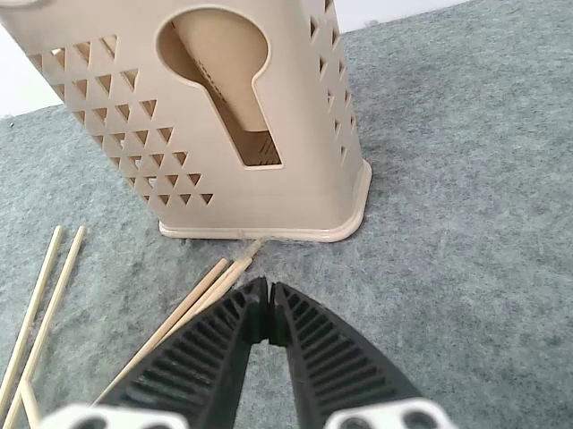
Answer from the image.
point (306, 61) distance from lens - 163 millimeters
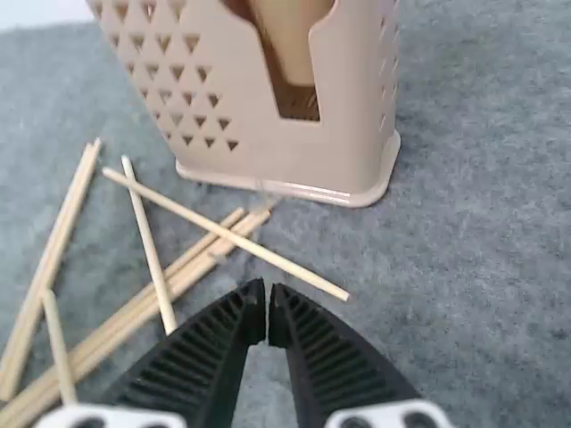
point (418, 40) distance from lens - 320 millimeters
